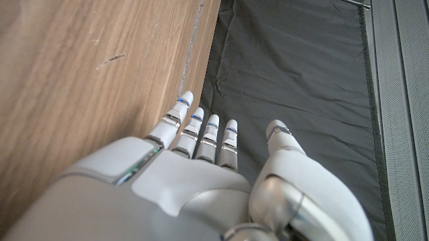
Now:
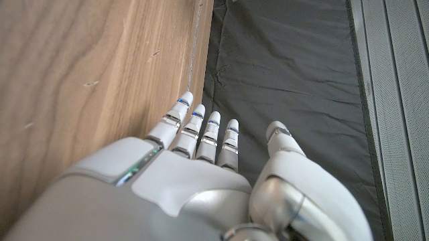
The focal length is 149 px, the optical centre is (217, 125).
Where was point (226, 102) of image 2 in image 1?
[224, 114]
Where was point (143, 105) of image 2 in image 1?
[81, 133]
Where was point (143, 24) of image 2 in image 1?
[84, 12]
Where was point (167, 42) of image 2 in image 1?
[142, 43]
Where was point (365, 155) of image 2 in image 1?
[375, 186]
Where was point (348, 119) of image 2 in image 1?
[357, 144]
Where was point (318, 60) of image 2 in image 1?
[327, 77]
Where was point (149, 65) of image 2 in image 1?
[98, 74]
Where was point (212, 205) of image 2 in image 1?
moved
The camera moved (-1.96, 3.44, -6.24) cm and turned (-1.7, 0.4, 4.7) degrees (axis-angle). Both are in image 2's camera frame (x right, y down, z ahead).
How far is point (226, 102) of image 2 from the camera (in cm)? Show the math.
In image 1: (224, 114)
Lens distortion: small
With the camera's turn undone = (224, 114) rotated by (1.7, -0.4, -4.7) degrees = (222, 109)
Shift in y = 109 - 102 = 7 px, too small to triangulate
Estimated depth ≈ 69.0 cm
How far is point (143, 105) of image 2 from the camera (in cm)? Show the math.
In image 1: (81, 133)
Lens distortion: small
With the camera's turn undone = (81, 133) rotated by (1.7, -0.4, -4.7) degrees = (80, 140)
Shift in x = 80 - 143 = -63 px
Pixels from centre = 80 - 217 = -137 px
Depth = (focal length × move right - pixels from centre × move ahead) / shift = (149 × (-1.96) - (-137) × (-6.24)) / (-63) = (-292.04 - 854.88) / (-63) = -1146.92 / (-63) = 18.2 cm
